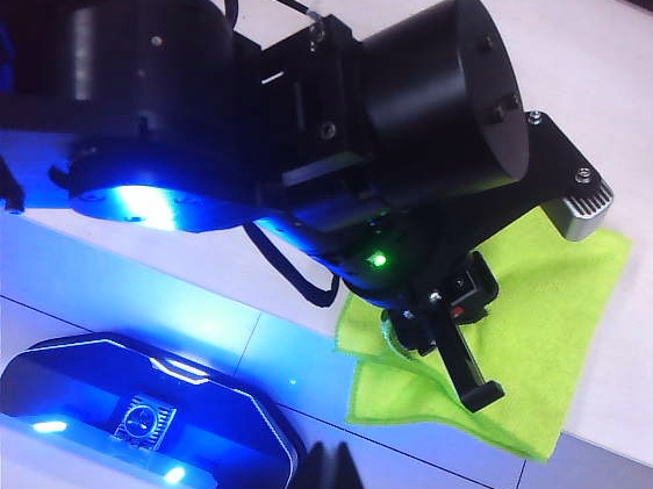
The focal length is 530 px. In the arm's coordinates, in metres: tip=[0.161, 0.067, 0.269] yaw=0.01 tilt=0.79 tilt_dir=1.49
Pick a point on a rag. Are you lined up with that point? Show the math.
Rag: at (528, 316)
Spot straight below the gripper: (333, 374)
Offset right in the image ≈ 0.123 m
Offset up in the image ≈ 0.049 m
Image right, in the arm's axes = (cos(yaw), sin(yaw)) = (cos(0.01), sin(0.01)) = (1.000, 0.010)
Image up, in the arm's axes = (-sin(yaw), cos(yaw)) = (-0.010, 1.000)
Move = offset right * image right + offset up * image up = 0.123 * (1.000, 0.010) + 0.049 * (-0.010, 1.000) = (0.123, 0.050) m
New position = tip + move = (0.161, 0.067) + (0.123, 0.050) = (0.284, 0.117) m
Length of the move = sqrt(0.123^2 + 0.050^2) = 0.133 m
Lined up (within 0.02 m)? 0.133 >= 0.02, so no
